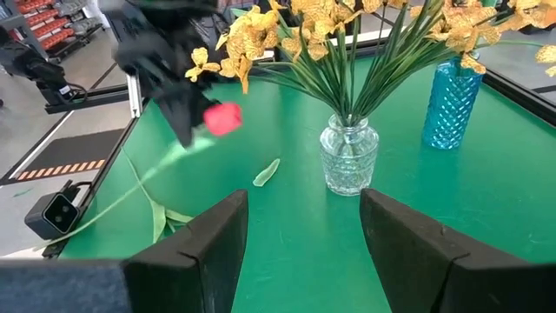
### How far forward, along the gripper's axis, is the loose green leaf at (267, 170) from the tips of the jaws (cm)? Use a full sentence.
To be level with the loose green leaf at (267, 170), the gripper must still advance 31.1 cm.

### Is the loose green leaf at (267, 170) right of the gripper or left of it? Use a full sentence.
Aligning the TCP with the loose green leaf at (267, 170) requires a shift to the left.

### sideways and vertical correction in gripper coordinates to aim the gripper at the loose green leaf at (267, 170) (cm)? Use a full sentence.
The alignment correction needed for the loose green leaf at (267, 170) in gripper coordinates is 2.6 cm to the left and 12.6 cm down.

